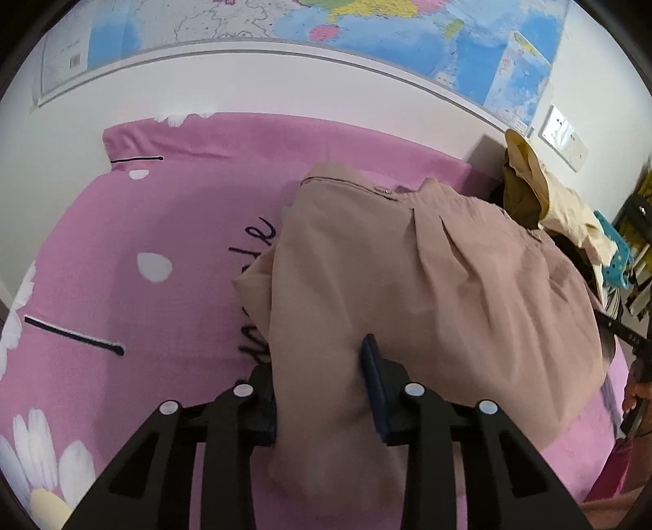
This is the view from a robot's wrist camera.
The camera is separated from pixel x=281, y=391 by 8.3 centimeters.
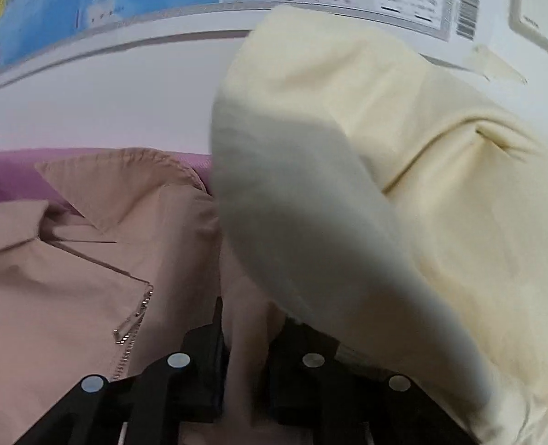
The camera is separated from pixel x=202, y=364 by 7.2 centimeters.
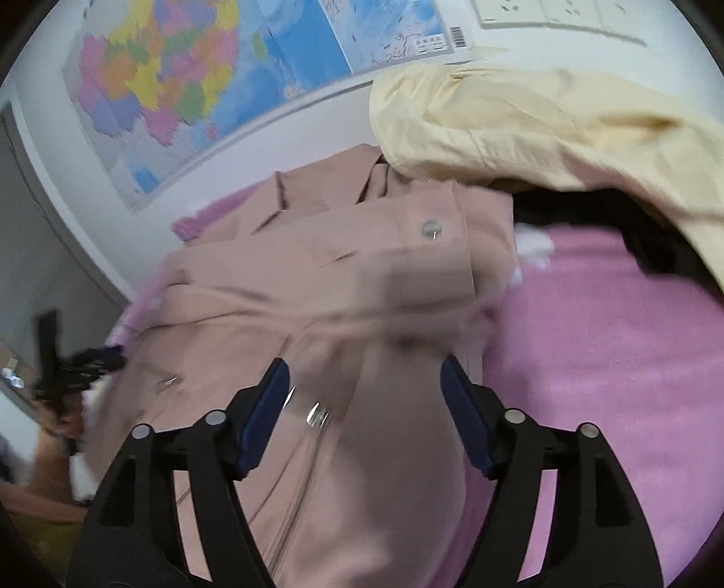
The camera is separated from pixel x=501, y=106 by 15.4 centimeters.
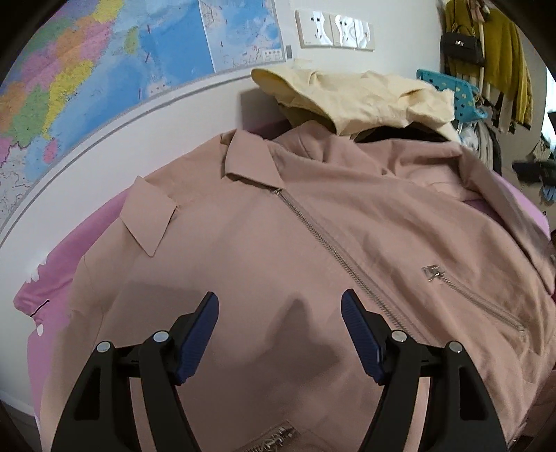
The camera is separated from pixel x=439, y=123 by 22.8 centimeters.
